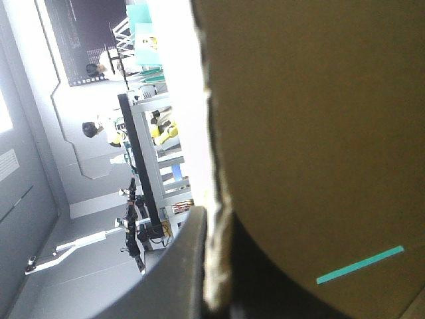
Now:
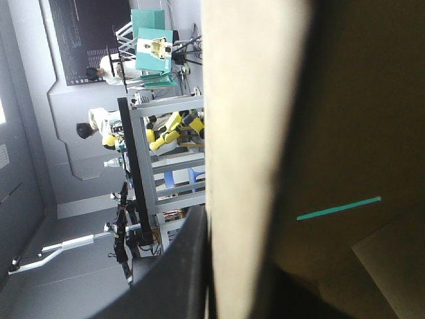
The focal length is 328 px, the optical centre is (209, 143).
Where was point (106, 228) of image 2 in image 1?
[117, 223]
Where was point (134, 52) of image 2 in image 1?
[133, 48]
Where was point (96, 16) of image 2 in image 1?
[93, 15]
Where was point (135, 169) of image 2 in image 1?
[140, 164]
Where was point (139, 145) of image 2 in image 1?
[142, 140]
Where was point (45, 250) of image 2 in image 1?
[59, 249]
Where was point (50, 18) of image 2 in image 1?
[48, 21]
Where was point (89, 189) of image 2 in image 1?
[100, 188]
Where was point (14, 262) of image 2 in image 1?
[30, 262]
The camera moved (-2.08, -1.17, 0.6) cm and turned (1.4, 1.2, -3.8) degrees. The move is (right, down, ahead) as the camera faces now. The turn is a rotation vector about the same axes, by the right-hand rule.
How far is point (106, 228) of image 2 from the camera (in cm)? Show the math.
In image 1: (117, 223)
Lens distortion: small
With the camera's turn undone = (117, 223) rotated by (-1.4, -1.2, 3.8) degrees = (104, 225)
Disparity in y = 225 - 228 = -3 px, too small to triangulate
Depth ~ 213.5 cm
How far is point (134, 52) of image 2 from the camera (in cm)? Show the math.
In image 1: (133, 48)
Lens distortion: small
With the camera's turn undone = (133, 48) rotated by (-1.4, -1.2, 3.8) degrees = (132, 51)
Disparity in x = 132 - 134 = -2 px, too small to triangulate
Depth ~ 326.2 cm
